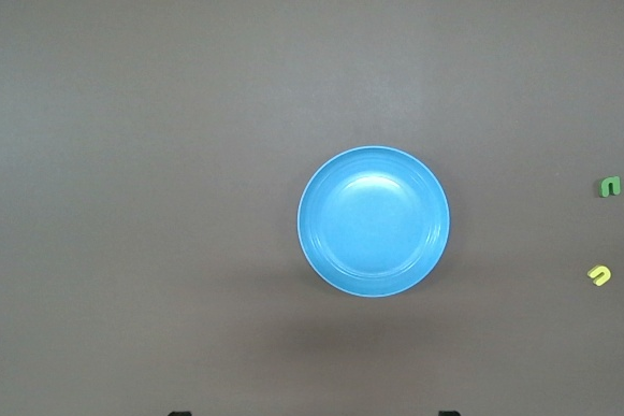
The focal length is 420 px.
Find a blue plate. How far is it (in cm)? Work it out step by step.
Position in the image: (374, 210)
Endpoints: (298, 221), (449, 221)
Size in the image = 449 - 298 = 151 px
Physical size ≈ 19.6 cm
Depth = focal length * physical size / size in the image = 420 * 19.6 / 151 = 54.5 cm
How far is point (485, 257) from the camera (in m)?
0.57
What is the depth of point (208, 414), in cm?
63.7
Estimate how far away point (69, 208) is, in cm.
57.8
